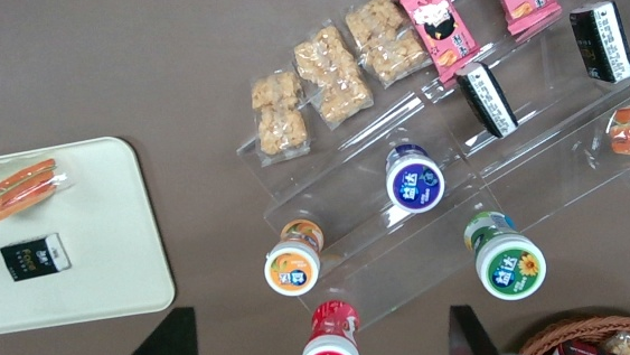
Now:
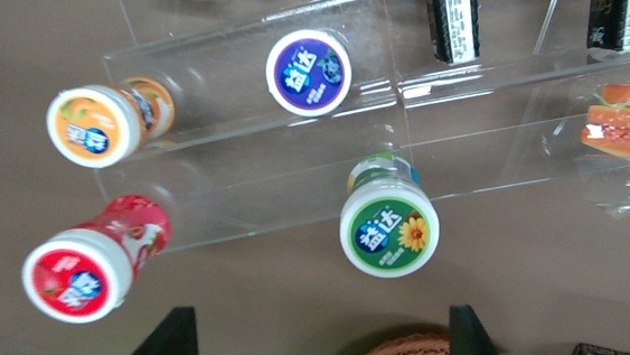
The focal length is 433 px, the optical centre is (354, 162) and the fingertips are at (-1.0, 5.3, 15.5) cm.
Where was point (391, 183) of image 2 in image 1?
[500, 239]
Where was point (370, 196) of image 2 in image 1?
[492, 253]
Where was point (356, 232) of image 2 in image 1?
[492, 277]
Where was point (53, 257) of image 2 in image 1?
out of view
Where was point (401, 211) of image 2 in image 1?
[515, 255]
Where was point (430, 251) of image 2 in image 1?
[543, 271]
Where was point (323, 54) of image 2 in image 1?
[421, 170]
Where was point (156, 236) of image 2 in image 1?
[354, 323]
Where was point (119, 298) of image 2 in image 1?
out of view
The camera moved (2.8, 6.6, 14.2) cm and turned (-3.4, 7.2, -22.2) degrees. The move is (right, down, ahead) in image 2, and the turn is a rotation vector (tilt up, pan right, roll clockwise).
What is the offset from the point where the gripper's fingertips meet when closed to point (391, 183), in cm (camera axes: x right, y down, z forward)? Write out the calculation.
Match in image 1: (500, 239)
Lens distortion: small
Without the rotation = (500, 239) rotated by (3.4, -7.2, 22.2) degrees = (409, 249)
Parallax in y = 249 - 183 = 66 px
Pixels from centre = 249 - 162 = 87 px
Depth = (focal length × move down - pixels from centre × move ahead) / parallax = (433 × 6.6 - 87 × 14.2) / 66 = (2857.8 - 1235.4) / 66 = 1622.4 / 66 = 24.6 cm
Right of the camera = (x - centre x) × depth / focal length = (391 - 354) × 24.6 / 433 = 2.1 cm
Down from the camera = (y - centre y) × depth / focal length = (183 - 162) × 24.6 / 433 = 1.2 cm
Offset = (right, down, depth) - fingertips = (2.1, 1.2, 24.6) - (-1.0, 5.3, 15.5) = (3.1, -4.1, 9.1) cm
Between the fingers? no
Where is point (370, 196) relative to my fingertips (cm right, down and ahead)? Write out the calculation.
Match in image 1: (492, 253)
Lens distortion: small
Without the rotation = (492, 253) rotated by (3.4, -7.2, 22.2) degrees = (396, 258)
Parallax in y = 258 - 196 = 62 px
Pixels from centre = 258 - 162 = 96 px
Depth = (focal length × move down - pixels from centre × move ahead) / parallax = (433 × 6.6 - 96 × 14.2) / 62 = (2857.8 - 1363.2) / 62 = 1494.6 / 62 = 24.1 cm
Right of the camera = (x - centre x) × depth / focal length = (370 - 354) × 24.1 / 433 = 0.9 cm
Down from the camera = (y - centre y) × depth / focal length = (196 - 162) × 24.1 / 433 = 1.9 cm
Offset = (right, down, depth) - fingertips = (0.9, 1.9, 24.1) - (-1.0, 5.3, 15.5) = (1.9, -3.4, 8.6) cm
Between the fingers? no
